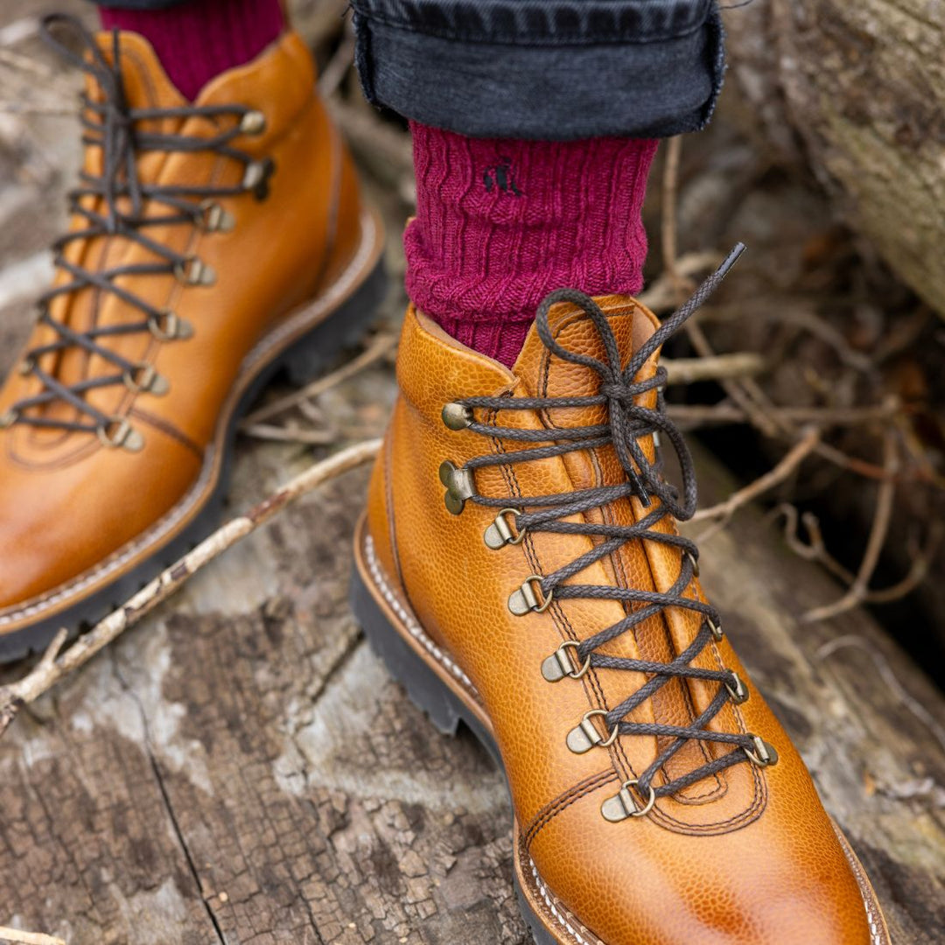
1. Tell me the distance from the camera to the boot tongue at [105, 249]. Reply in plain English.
Along the camera's viewing axis, the boot tongue at [105, 249] is 26.0 inches out.
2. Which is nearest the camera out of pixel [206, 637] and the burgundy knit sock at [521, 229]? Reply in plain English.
Between pixel [206, 637] and the burgundy knit sock at [521, 229], the lens is nearest to the burgundy knit sock at [521, 229].
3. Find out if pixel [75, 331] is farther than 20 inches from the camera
yes
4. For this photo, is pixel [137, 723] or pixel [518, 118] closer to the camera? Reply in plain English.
Between pixel [137, 723] and pixel [518, 118], the one closer to the camera is pixel [518, 118].
